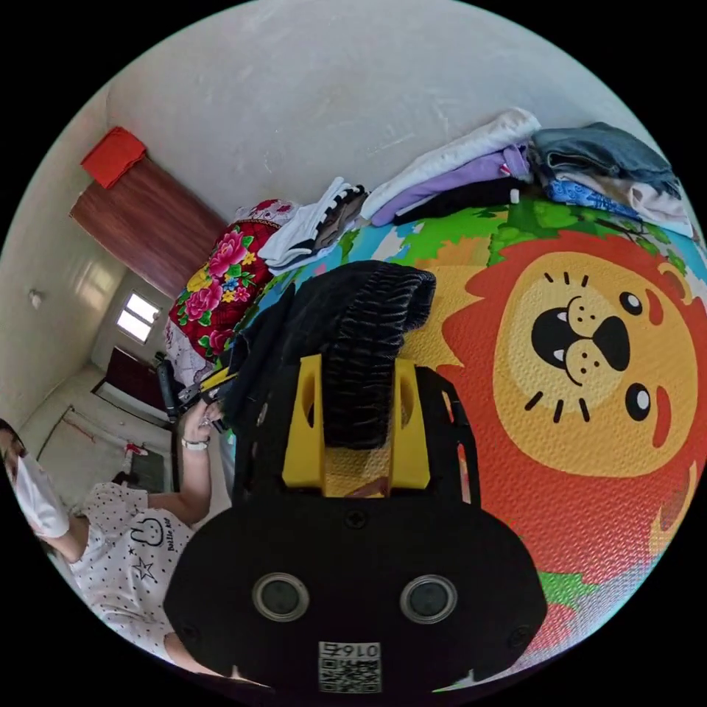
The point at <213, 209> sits 1.145 metres from the camera.
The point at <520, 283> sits 0.191 metres from the camera.
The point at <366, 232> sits 0.517 metres from the camera.
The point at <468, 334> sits 0.207 metres from the camera.
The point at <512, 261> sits 0.208 metres from the camera.
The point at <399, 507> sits 0.047 metres from the camera.
